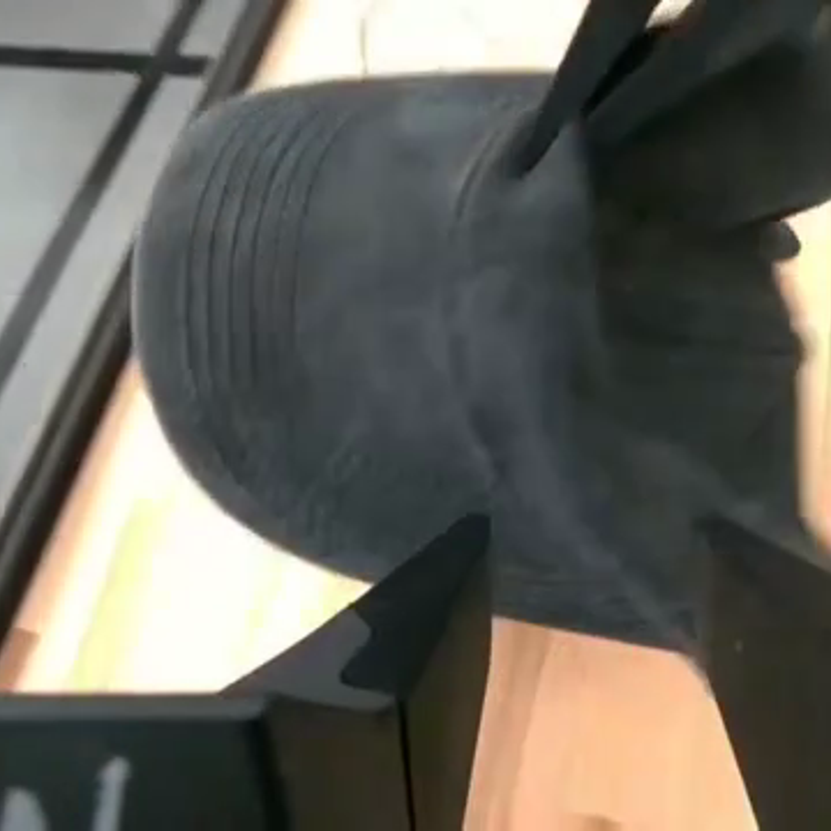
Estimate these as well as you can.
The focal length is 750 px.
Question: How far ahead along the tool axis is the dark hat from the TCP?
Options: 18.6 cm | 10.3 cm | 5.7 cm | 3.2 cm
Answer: 5.7 cm

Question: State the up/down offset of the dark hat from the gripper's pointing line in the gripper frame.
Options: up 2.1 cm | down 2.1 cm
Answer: up 2.1 cm

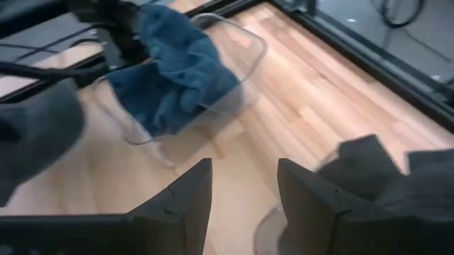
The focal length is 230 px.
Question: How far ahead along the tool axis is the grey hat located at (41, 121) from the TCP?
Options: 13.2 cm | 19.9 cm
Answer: 19.9 cm

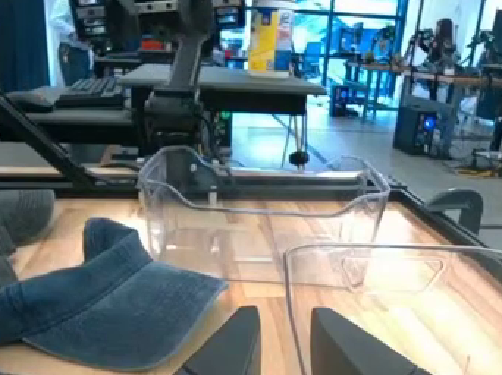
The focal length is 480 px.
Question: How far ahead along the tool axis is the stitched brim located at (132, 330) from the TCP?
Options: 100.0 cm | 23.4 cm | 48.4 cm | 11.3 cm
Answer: 23.4 cm

